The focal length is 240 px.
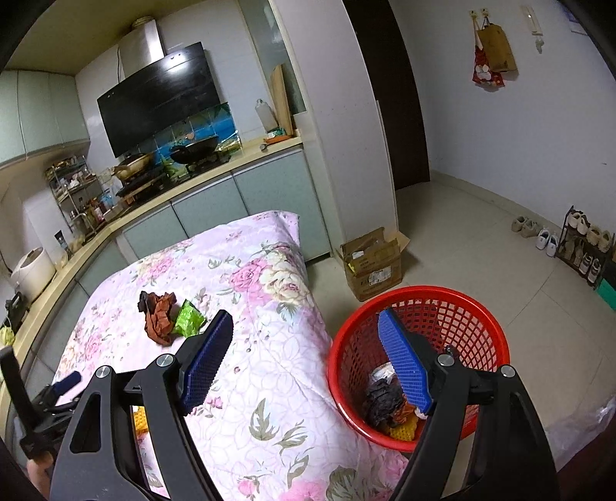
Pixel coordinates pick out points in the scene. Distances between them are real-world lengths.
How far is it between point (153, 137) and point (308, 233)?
51.36 inches

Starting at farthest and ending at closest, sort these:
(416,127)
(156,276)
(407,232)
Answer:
(416,127)
(407,232)
(156,276)

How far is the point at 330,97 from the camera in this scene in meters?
0.796

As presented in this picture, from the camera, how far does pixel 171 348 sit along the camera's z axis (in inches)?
11.42

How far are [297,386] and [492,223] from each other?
1737 mm

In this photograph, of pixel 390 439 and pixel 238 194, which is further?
pixel 238 194

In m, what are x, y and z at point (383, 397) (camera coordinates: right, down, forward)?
(0.097, 0.179, 0.244)

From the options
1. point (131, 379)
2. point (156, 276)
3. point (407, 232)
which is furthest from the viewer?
point (407, 232)

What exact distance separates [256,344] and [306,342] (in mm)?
60

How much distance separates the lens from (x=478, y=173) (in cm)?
150.6

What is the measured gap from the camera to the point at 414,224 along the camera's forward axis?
1.548 meters

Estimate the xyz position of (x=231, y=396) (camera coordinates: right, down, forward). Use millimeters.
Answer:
(-78, 151, 208)

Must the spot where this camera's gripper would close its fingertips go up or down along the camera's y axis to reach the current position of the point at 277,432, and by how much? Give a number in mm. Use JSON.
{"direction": "down", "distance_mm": 125}

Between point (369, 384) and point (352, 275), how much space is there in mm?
766

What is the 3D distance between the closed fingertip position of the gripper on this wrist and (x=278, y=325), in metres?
0.160

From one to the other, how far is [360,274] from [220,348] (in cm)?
100.5

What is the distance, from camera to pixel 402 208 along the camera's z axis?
1762mm

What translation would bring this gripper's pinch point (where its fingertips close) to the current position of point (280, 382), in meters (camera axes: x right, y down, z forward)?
(-0.026, 0.092, 0.083)

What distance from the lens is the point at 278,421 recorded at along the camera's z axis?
0.177 m

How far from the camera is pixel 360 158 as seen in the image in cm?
95.6

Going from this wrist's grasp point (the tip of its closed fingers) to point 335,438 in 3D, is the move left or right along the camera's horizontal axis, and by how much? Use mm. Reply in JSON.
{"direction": "right", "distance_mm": 24}

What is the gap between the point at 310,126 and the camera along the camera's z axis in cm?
89.3

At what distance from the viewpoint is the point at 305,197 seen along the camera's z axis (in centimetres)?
127.0

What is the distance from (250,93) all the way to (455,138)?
1.700 metres

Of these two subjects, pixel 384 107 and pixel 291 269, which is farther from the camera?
pixel 384 107

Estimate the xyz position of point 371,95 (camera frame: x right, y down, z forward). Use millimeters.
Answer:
(282, -672, 822)

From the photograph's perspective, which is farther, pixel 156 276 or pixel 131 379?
pixel 156 276
